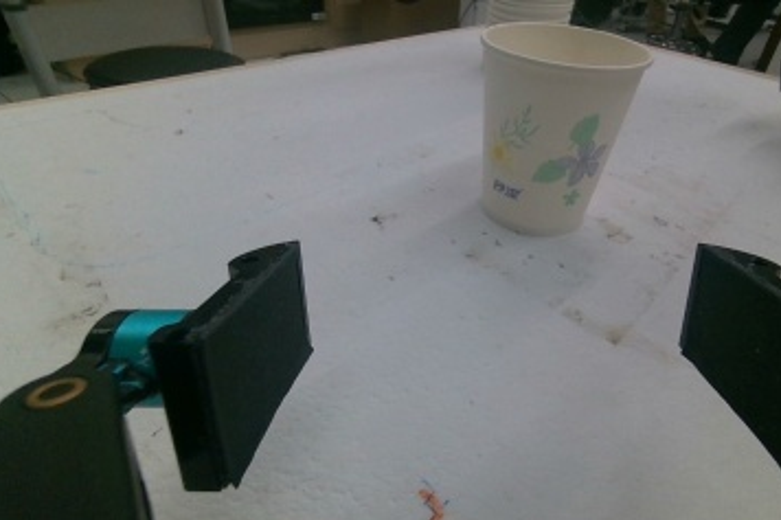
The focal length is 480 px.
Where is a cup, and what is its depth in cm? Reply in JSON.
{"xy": [562, 71], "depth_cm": 17.6}
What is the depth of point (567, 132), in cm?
19.2
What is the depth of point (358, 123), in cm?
32.3
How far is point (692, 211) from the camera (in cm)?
26.4
